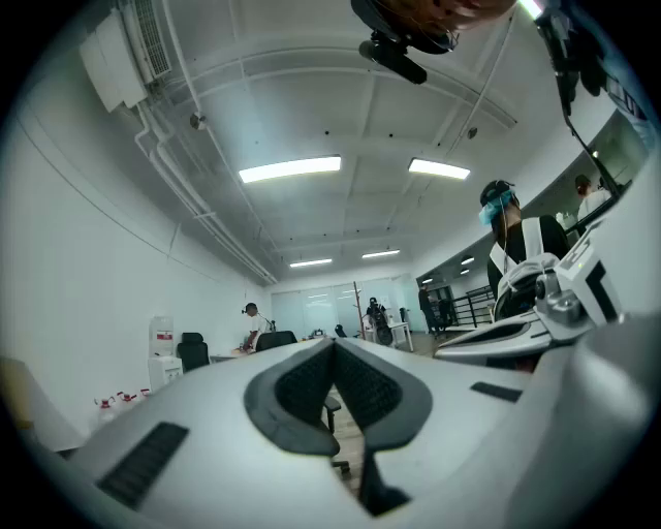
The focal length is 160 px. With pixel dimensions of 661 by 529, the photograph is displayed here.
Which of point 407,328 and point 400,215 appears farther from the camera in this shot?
point 400,215

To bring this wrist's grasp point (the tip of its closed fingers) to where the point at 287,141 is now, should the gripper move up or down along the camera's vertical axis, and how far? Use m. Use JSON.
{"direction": "up", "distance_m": 1.838}

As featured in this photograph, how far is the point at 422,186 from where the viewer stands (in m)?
3.16

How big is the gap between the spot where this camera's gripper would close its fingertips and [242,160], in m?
2.83

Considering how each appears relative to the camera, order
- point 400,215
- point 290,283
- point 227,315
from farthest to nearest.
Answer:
1. point 290,283
2. point 400,215
3. point 227,315

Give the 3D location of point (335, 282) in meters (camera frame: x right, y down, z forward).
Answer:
(0.102, 0.581, 5.115)

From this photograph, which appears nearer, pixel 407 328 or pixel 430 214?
pixel 407 328

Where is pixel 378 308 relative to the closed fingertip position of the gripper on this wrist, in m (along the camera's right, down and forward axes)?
(0.875, 0.773, 2.734)

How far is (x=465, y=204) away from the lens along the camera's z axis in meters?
2.93

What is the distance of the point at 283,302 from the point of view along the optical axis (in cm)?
476.8

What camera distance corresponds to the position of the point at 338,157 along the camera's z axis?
1470 millimetres

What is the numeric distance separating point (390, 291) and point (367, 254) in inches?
69.95

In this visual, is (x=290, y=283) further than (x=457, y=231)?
Yes

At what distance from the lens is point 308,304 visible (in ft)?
15.75

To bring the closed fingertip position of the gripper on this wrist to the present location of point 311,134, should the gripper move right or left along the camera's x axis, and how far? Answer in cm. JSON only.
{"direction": "left", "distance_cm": 30.1}

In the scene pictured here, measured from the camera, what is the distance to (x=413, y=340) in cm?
401.8

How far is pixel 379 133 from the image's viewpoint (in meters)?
1.92

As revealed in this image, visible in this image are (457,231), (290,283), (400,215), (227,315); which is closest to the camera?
(227,315)

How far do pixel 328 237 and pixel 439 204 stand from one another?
3.39m

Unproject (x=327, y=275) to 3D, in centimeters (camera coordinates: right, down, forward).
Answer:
(-13.9, 34.7, 520.2)

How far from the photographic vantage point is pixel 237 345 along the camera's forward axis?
2.73 meters

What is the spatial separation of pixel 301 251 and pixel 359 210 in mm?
2276

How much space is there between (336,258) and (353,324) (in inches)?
90.00

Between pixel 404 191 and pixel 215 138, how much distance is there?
3639 mm

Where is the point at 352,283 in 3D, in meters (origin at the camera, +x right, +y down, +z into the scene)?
(0.686, 0.619, 5.126)

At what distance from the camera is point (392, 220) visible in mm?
4345

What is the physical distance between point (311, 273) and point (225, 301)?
2.90m
